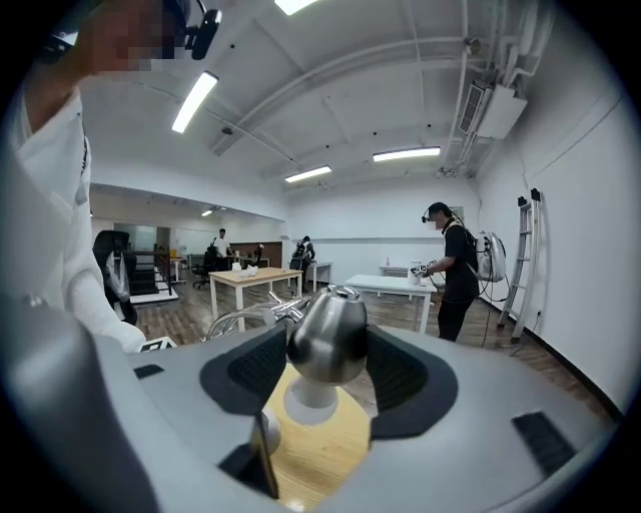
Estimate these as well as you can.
Input: Pick the farther one: the point at <295, 211> or the point at <433, 184>.
Output: point at <295, 211>
Input: The point at <433, 184> from the point at <295, 211>, distance? In centimeters, please. Digits only.
Output: 435
Input: Is the distance from the camera to the point at <235, 274> greater than the distance to the point at <300, 237>?
Output: no
